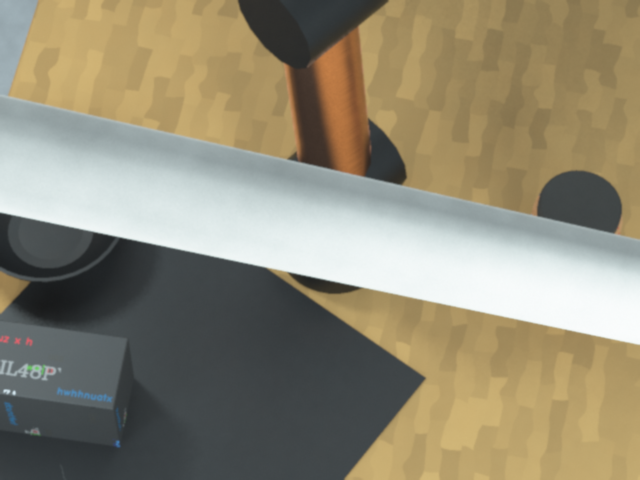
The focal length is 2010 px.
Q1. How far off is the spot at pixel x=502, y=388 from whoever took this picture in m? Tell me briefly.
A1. Roughly 1.63m from the viewpoint.

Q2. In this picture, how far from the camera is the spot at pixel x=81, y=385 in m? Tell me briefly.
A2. Maybe 1.55m.

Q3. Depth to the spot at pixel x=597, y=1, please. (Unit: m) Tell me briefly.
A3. That's 1.82m.

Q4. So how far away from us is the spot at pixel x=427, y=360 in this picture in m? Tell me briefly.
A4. 1.65m from the camera.

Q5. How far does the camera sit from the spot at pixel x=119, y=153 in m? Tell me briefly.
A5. Roughly 0.84m.

